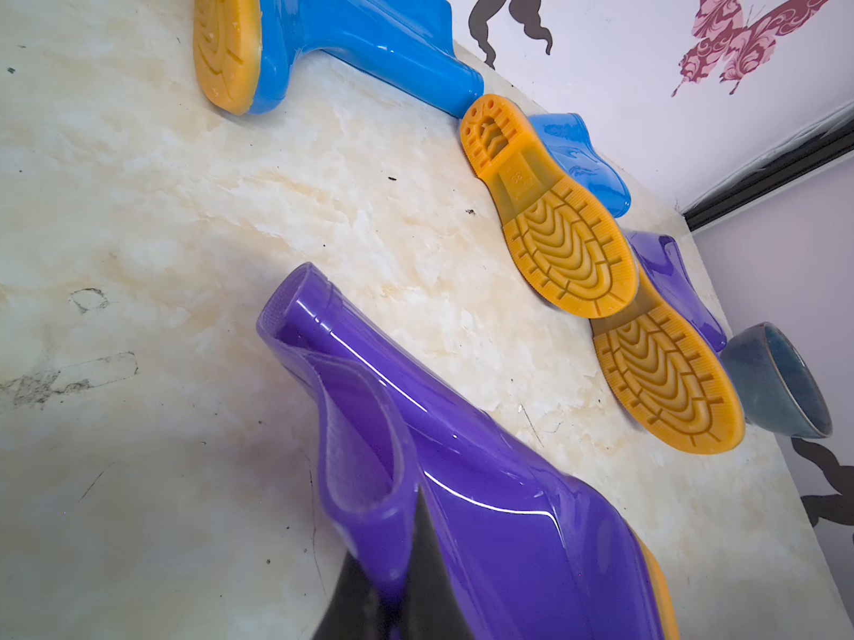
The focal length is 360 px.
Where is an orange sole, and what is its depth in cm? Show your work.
Position in the image: (561, 232)
Opposite edges: (461, 124), (622, 309)
Size in pixels = √((622 - 461)² + (309 - 124)²) = 245 px
True size ≈ 23.7 cm
Distance from the camera = focal length × true size / size in pixels = 360 × 23.7 / 245 = 34.8 cm
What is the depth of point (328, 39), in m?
0.307
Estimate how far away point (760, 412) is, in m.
0.452
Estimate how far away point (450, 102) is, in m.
0.393
